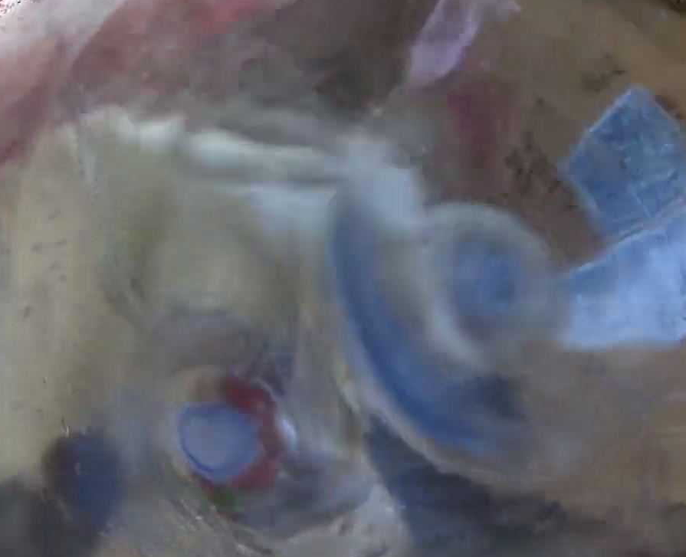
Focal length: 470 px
Input: Tell me the distance from the camera to the spot at x=372, y=430. Report lengths in cm. Use a full sentence.
Output: Along the camera's viewing axis, the spot at x=372, y=430 is 12.6 cm out.
Input: distance camera the spot at x=392, y=346
Report lengths in cm. Use a full sentence.
Output: In this image, the depth of the spot at x=392, y=346 is roughly 12.7 cm.
Input: depth from camera for the spot at x=27, y=42
Report lengths in cm. Use a full sentence.
Output: The camera is separated from the spot at x=27, y=42 by 14.9 cm.
Input: In this picture, how far from the camera is the spot at x=350, y=522, in cm? Use a full sentence.
Output: The camera sees the spot at x=350, y=522 at a depth of 12.0 cm.
